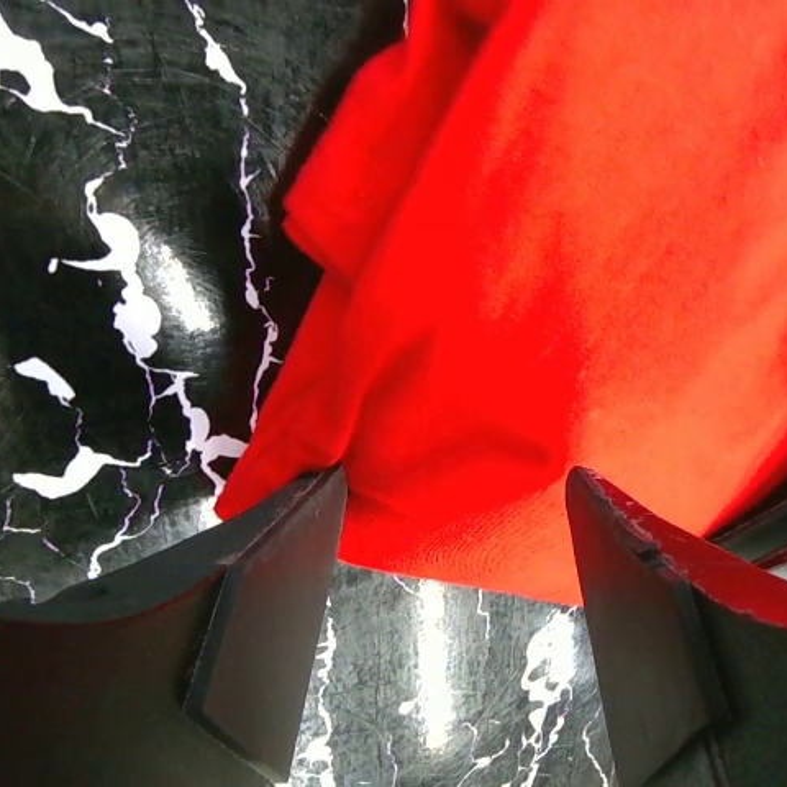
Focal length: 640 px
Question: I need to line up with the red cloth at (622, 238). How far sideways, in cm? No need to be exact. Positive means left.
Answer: -4

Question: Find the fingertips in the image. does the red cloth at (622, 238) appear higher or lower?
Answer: higher

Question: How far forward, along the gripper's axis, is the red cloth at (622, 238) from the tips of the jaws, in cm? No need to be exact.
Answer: 5

